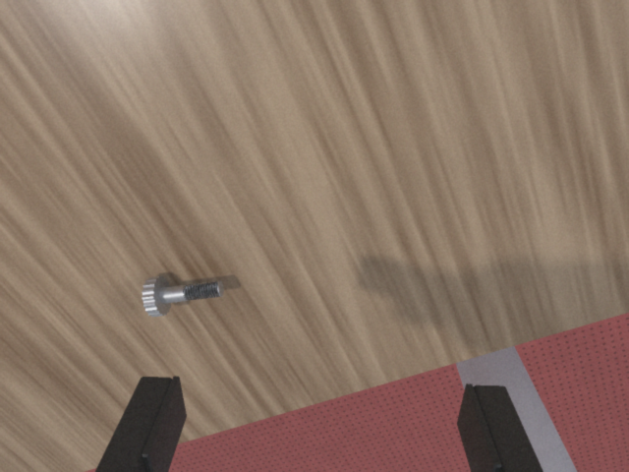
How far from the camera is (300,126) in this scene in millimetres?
183

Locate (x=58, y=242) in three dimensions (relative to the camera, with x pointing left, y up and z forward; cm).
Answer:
(12.3, -0.3, 21.5)

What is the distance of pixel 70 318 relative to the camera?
0.24 meters

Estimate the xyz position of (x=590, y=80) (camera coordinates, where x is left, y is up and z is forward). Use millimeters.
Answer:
(-105, 59, 170)

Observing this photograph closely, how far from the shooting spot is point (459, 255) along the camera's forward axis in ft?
0.69

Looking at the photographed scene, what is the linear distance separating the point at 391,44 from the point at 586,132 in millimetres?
87

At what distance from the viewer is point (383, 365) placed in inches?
9.66

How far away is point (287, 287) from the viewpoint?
22.3 cm

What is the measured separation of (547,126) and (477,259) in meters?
0.07

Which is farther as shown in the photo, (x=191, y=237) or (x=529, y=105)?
(x=191, y=237)

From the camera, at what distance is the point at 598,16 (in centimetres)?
16.0

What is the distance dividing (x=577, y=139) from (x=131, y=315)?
8.85 inches

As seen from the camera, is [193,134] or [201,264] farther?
[201,264]

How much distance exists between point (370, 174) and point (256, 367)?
0.420ft

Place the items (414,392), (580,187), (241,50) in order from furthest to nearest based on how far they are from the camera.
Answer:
(414,392)
(580,187)
(241,50)

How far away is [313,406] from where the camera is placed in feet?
5.29

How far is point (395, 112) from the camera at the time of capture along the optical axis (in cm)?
17.9
